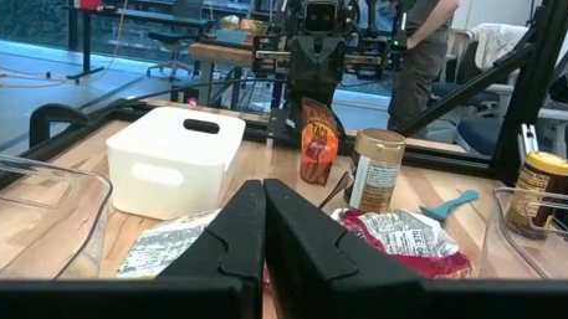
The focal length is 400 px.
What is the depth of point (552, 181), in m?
0.494
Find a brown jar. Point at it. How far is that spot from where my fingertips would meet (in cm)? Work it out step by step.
Where the fingertips would meet: pixel (267, 198), depth ≈ 11.0 cm
Brown jar: pixel (546, 169), depth ≈ 49.4 cm
Ahead = object depth − fingertip depth = 49.4 − 11.0 = 38.4 cm
Right of the fingertips ≈ 38.2 cm
Down from the fingertips ≈ 3.2 cm
Total distance = √(ahead² + right² + down²) = √(38.4² + 38.2² + 3.2²) = 54.3 cm
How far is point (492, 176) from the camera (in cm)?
71.0
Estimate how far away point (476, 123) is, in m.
2.431
